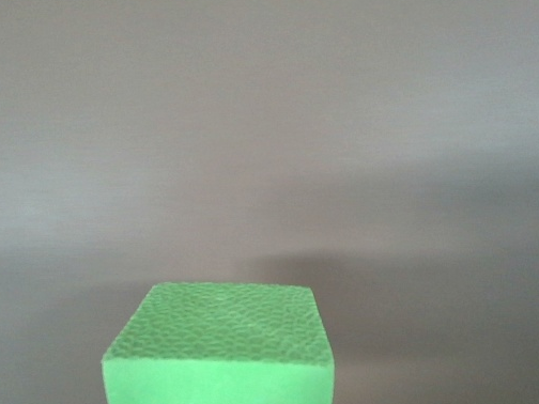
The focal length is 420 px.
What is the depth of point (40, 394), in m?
0.262
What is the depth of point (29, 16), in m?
0.237
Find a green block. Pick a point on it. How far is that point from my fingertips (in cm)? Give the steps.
Where the fingertips would meet: pixel (230, 401), depth ≈ 16.4 cm
Green block: pixel (218, 369), depth ≈ 10.4 cm
Forward = object depth - fingertip depth = 10.4 - 16.4 = -6.0 cm
Right of the fingertips ≈ 0.1 cm
Down from the fingertips ≈ -3.1 cm
Total distance = √(forward² + right² + down²) = √((-6.0)² + 0.1² + (-3.1)²) = 6.8 cm
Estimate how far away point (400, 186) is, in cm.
24.8
